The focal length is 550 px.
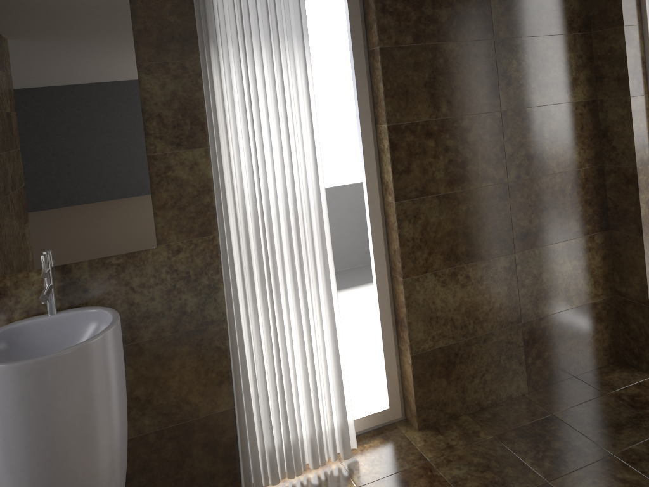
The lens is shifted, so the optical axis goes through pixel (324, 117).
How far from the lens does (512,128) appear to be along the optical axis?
274 cm

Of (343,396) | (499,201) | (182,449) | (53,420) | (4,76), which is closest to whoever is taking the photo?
(53,420)

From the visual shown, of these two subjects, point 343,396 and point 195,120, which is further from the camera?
point 343,396

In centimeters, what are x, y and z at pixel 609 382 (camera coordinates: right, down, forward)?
(145, 134, 278)

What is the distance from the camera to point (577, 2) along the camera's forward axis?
2.90 m

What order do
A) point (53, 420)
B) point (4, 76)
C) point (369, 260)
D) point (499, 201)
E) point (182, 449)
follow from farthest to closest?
point (369, 260) > point (499, 201) > point (182, 449) > point (4, 76) > point (53, 420)

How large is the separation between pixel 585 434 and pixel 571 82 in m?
1.65

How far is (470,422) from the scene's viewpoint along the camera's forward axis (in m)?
2.57

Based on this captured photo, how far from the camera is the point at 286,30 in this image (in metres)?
2.33

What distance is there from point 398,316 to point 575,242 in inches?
41.2

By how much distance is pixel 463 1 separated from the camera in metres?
2.65

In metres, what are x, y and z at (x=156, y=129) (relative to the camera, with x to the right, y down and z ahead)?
(-0.66, 0.05, 2.15)

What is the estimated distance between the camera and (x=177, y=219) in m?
2.17

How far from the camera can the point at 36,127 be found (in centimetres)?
199

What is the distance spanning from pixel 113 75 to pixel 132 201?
0.49 metres

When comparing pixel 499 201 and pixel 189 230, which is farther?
pixel 499 201

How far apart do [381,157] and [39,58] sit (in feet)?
4.90

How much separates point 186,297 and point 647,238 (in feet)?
7.46

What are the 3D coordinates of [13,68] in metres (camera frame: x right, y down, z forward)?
(-1.12, -0.18, 1.97)

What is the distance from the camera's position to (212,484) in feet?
7.23

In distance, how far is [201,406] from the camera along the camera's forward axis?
2.19 metres

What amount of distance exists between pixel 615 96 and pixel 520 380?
1.52 metres

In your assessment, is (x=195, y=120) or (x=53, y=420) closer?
(x=53, y=420)
